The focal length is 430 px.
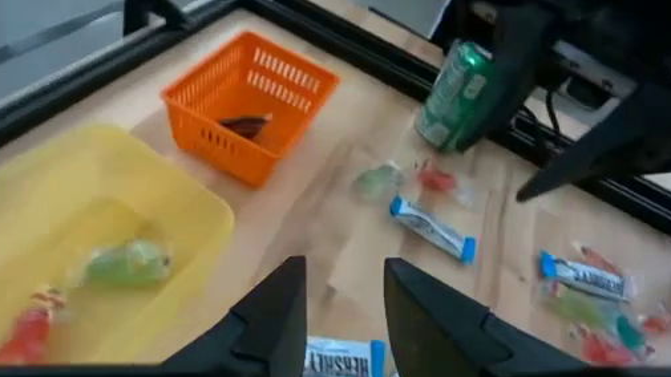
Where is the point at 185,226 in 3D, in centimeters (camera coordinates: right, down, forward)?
(-10.8, 2.7, 30.3)

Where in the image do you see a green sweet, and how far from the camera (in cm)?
(128,263), 27.5 cm

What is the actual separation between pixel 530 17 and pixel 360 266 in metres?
0.217

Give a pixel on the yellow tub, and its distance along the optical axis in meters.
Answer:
[40,242], 0.280 meters

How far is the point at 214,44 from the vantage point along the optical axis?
1.646ft

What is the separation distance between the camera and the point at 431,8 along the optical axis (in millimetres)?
3124

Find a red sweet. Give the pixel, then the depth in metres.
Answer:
[29,323], 0.231 metres

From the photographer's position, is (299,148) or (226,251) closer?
(226,251)

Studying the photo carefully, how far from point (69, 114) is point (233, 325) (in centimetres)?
37.4

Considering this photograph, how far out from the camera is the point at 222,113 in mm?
433

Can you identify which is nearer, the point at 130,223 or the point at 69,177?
the point at 69,177

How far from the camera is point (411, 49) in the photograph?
64.0cm

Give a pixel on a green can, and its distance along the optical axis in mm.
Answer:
(460,89), 456 mm

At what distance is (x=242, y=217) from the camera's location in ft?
1.163

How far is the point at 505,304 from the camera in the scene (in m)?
0.390

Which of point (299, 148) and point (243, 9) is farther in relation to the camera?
point (243, 9)

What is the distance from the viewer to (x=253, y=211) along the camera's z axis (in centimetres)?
36.2

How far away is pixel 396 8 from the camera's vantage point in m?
2.912

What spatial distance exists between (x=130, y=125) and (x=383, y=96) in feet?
0.998

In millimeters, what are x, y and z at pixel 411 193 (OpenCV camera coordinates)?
(76, 5, 446)

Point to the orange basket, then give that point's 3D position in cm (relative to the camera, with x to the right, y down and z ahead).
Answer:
(253,96), at (-8.9, -9.9, 46.0)

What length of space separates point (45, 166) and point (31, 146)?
0.273ft
